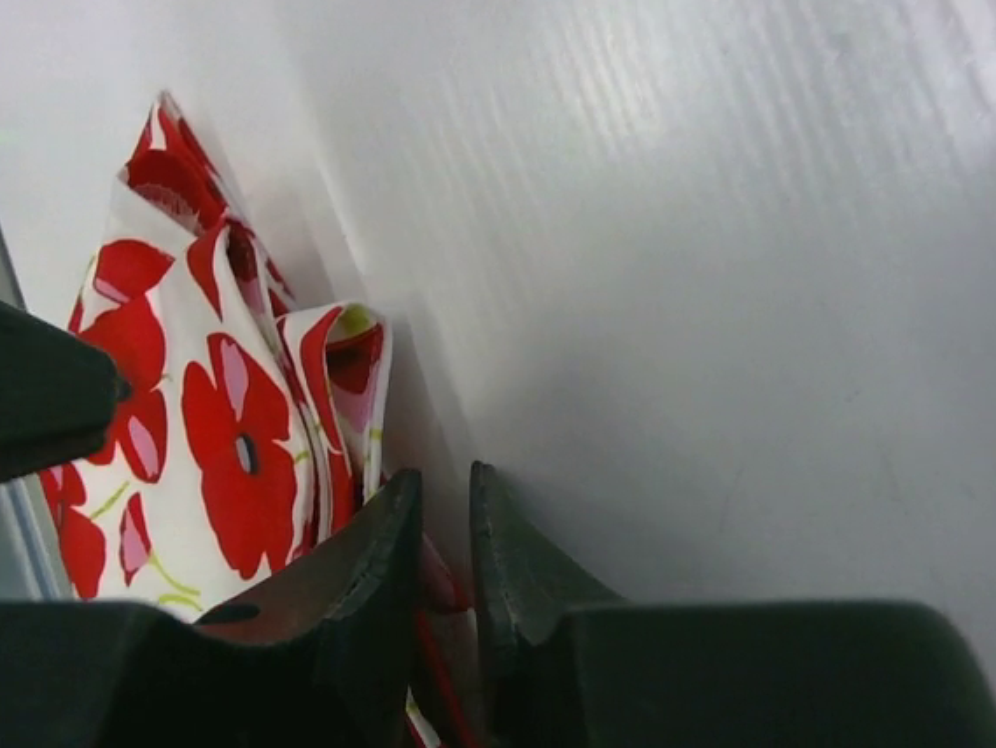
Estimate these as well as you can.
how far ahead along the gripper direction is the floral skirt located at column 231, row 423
Depth-wise, along the approach, the floral skirt located at column 231, row 423 lies in front of the fingers by 2.4 cm.
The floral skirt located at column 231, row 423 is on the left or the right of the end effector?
Aligning the TCP with the floral skirt located at column 231, row 423 requires a shift to the left.
